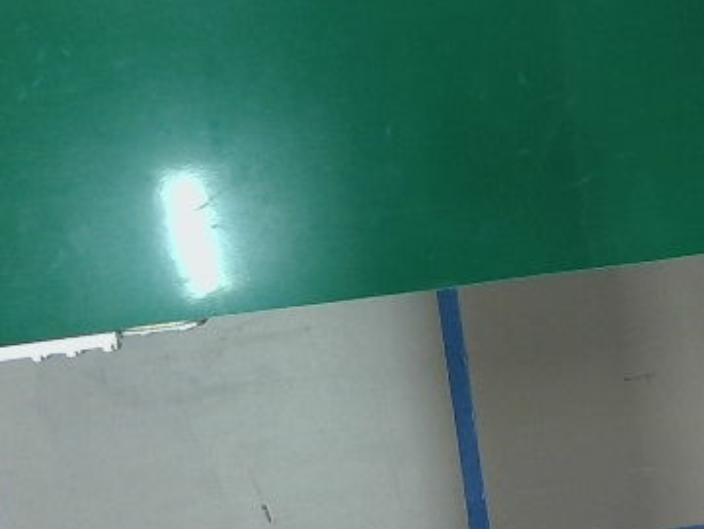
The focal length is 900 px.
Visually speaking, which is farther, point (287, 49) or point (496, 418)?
point (496, 418)

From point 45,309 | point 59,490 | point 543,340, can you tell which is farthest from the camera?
point 59,490

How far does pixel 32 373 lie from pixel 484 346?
21.7cm

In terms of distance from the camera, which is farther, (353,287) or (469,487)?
(469,487)

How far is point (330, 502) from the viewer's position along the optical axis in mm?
455

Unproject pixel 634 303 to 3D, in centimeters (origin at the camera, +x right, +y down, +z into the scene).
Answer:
(13.6, 1.9, 42.6)

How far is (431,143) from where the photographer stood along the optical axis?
34.8 centimetres

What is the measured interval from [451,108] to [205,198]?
0.102 meters

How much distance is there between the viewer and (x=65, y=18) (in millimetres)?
348

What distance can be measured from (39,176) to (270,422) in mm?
163

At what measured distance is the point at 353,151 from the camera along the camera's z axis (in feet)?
1.150

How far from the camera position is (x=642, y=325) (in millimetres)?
428

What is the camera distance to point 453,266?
35.4cm

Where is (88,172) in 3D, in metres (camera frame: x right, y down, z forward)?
(-0.102, -0.036, 0.359)

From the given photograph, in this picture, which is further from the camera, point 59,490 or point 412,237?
point 59,490

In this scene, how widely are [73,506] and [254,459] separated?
0.304 feet

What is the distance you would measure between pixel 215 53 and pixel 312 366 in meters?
0.163

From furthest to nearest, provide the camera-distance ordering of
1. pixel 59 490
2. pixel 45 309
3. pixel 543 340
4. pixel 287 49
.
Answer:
pixel 59 490 > pixel 543 340 > pixel 45 309 > pixel 287 49

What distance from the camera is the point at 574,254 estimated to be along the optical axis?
350 millimetres

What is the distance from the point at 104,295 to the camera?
0.366 meters

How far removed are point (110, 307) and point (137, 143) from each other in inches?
2.58

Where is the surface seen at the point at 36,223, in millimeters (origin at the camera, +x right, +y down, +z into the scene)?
(-123, -16, 363)

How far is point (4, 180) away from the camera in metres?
0.361
